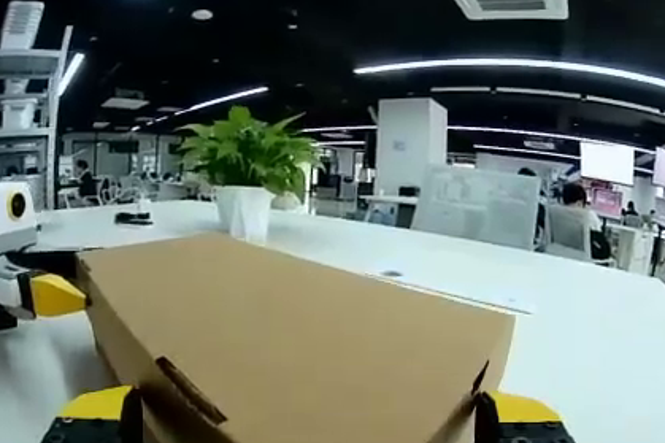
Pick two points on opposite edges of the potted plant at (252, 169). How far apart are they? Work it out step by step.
Actual span ≈ 27.7 cm
Edges: (216, 187), (311, 140)
Span in the image = √((311 − 216)² + (187 − 140)²) = 106 px
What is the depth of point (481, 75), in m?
3.632
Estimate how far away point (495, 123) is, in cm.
477.4
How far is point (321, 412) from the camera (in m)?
0.086
